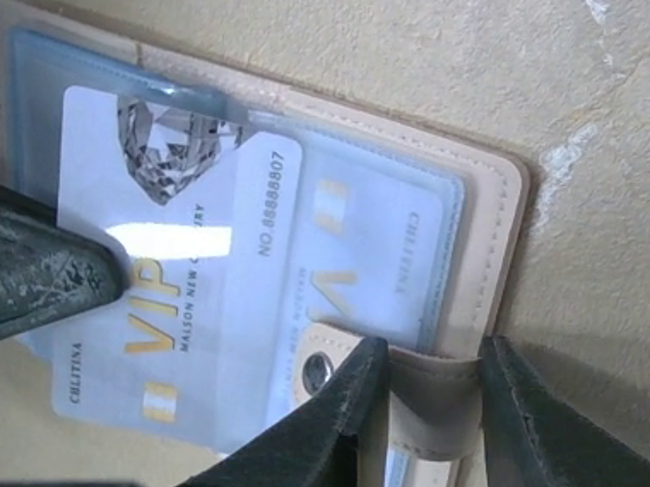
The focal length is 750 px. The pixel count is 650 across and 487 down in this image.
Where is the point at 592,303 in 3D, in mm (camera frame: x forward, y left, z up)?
(135, -51, -11)

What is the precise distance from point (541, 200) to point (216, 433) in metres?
0.10

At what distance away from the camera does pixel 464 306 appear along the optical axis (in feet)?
0.49

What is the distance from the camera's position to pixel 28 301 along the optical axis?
0.18 m

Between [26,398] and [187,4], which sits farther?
[26,398]

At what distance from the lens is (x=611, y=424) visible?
0.452 ft

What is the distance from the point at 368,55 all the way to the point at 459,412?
0.08 meters

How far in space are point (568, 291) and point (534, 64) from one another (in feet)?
0.14

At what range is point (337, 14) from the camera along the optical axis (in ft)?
0.51

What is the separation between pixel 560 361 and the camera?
0.14m

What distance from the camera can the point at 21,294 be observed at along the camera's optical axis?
0.18m

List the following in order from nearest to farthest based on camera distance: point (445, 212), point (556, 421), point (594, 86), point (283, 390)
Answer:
point (556, 421) < point (594, 86) < point (445, 212) < point (283, 390)

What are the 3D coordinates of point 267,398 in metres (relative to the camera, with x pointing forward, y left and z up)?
(0.183, 0.013, -0.038)

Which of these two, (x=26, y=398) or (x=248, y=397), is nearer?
(x=248, y=397)

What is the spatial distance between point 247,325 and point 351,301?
0.03 m

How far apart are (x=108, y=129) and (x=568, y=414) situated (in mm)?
128

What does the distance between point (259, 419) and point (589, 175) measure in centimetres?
10.1

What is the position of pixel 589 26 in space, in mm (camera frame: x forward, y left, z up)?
(124, -46, 38)

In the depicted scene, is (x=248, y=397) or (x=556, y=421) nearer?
(x=556, y=421)

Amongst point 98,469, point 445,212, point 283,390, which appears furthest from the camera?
point 98,469

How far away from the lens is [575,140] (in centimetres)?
13.0

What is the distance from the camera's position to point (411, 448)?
16.3cm

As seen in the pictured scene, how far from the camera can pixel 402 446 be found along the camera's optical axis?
0.542 feet
